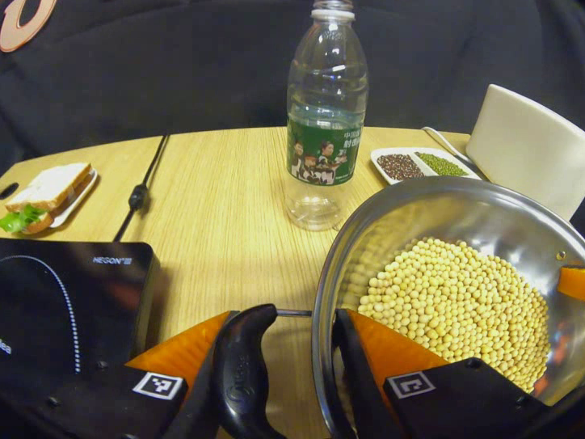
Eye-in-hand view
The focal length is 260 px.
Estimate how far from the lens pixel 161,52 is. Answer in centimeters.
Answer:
31.1
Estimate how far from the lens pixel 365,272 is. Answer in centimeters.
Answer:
17.8
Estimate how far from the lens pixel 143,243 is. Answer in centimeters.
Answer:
16.1
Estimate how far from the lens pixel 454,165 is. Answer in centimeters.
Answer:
33.1
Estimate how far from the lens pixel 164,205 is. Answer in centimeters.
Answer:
26.6
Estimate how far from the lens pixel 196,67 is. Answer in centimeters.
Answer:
35.1
